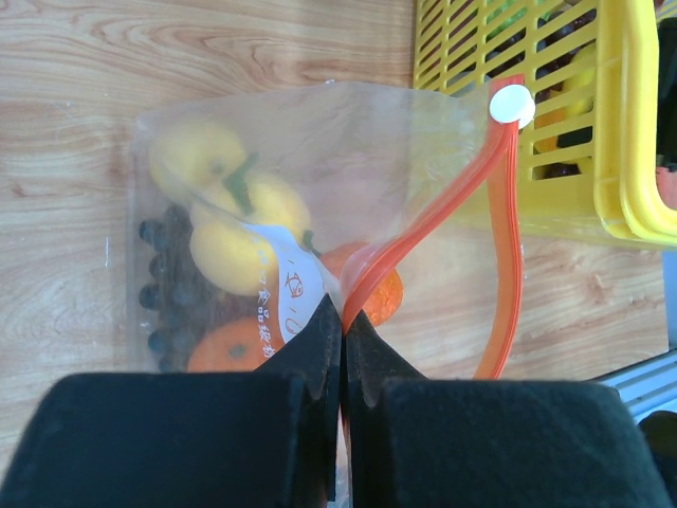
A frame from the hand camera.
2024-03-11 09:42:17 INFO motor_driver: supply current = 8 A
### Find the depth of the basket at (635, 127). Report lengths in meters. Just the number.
0.18

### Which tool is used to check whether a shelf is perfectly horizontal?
A spirit level

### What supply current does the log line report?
The log line reports a supply current of 8 A.

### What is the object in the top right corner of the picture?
It is a yellow plastic basket with slotted sides.

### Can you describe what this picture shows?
A dark gripper is at a clear plastic bag with a red-orange zip edge, holding what look like toy fruits, on a wood-grain surface.

